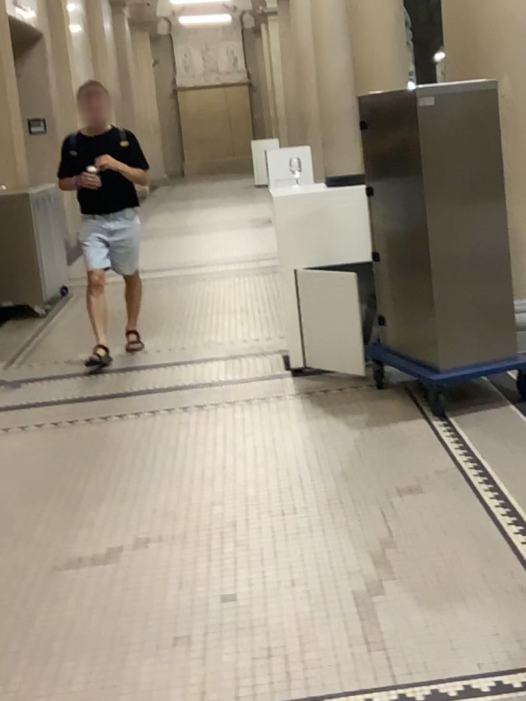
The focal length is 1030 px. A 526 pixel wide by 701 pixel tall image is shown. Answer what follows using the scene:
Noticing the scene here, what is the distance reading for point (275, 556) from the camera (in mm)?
3439

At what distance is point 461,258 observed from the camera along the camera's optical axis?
4.68 metres

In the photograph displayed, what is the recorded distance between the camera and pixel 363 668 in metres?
2.70

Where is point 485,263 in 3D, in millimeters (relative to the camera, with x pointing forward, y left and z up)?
(4680, -1024, 397)

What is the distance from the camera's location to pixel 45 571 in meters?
3.53

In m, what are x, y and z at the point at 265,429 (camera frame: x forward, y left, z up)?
(4.81, -0.02, -0.36)

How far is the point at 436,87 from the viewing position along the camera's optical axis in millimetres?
4536

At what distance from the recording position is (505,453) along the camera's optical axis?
4.12 m

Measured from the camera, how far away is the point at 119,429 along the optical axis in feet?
16.5

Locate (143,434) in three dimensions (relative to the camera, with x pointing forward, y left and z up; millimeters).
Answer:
(4917, 553, -386)

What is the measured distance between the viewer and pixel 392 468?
4.12 metres

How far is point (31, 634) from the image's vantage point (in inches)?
122
